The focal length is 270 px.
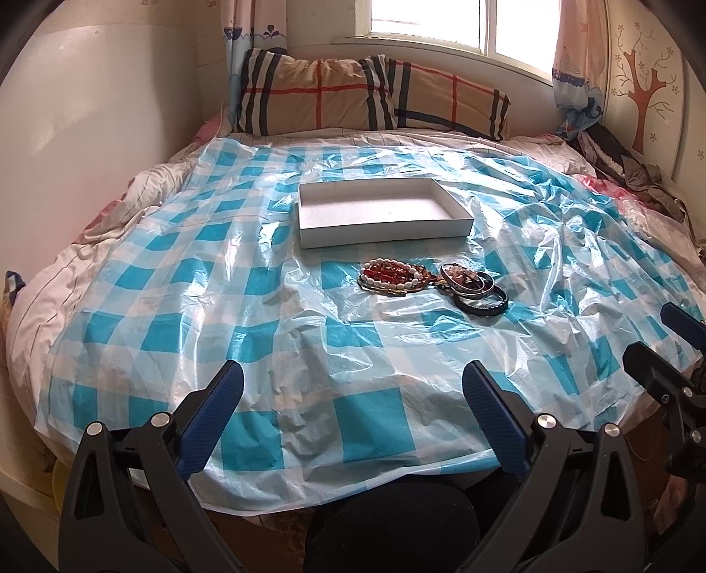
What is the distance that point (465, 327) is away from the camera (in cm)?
29.4

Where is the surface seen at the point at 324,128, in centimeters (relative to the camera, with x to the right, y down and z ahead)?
(-10.4, -61.3, 91.6)

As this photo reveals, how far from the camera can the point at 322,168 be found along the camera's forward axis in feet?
2.334

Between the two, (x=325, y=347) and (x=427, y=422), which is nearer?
(x=427, y=422)

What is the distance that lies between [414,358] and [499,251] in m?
0.263

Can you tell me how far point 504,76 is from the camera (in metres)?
0.873

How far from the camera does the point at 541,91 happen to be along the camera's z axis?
2.904 ft

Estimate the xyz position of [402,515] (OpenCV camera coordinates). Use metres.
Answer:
(0.035, 0.155, 0.134)

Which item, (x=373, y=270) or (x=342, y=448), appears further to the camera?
(x=373, y=270)

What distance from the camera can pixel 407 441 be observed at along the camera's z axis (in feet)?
0.597

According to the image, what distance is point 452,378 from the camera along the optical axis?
0.219 m

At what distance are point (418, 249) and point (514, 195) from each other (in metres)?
0.358

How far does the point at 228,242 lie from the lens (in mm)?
402

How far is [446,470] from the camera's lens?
161 mm

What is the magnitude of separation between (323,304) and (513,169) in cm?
82.1

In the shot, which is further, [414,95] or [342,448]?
[414,95]

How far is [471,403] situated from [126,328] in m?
0.357

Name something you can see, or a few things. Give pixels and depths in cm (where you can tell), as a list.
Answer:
- beaded bracelets (397, 277)
- black bangle (483, 304)
- white box (384, 229): 40.6 cm
- checked plastic sheet (176, 308): 28.3 cm
